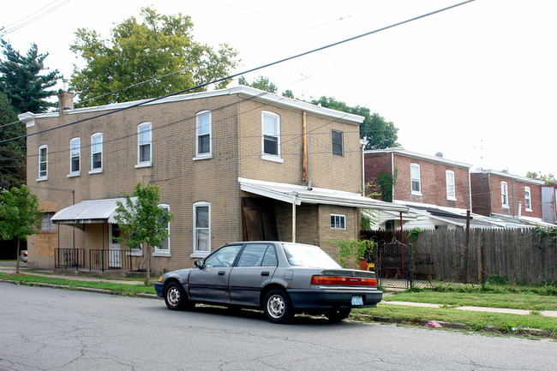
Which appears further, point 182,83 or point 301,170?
point 182,83

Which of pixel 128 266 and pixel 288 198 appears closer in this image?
pixel 288 198

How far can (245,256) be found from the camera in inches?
443

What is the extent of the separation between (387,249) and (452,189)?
16134mm

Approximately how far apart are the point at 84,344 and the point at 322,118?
16604 mm

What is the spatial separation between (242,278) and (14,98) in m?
46.1

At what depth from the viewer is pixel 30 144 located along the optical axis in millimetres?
27828

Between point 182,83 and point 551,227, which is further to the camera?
point 182,83

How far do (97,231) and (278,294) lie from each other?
16179 mm

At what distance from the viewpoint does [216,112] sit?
65.9ft

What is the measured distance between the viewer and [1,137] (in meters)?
40.7

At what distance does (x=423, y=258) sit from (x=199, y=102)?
991cm

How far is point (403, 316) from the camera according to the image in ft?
35.2

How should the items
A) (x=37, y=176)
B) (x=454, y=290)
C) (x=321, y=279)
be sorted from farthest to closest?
(x=37, y=176), (x=454, y=290), (x=321, y=279)

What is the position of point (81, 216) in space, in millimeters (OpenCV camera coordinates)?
(-7984, 1252, 22359)

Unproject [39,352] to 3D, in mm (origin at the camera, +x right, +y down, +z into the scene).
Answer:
(-3275, 2293, 7559)

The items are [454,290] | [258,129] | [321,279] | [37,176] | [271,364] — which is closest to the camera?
[271,364]

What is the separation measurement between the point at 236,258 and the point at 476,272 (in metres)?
9.24

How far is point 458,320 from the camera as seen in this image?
10133mm

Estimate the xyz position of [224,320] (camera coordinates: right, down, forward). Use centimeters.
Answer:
(-107, 264, 1080)

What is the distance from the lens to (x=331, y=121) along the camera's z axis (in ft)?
77.1

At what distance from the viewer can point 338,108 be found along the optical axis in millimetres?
48656

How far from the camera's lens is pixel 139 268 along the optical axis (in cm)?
2186
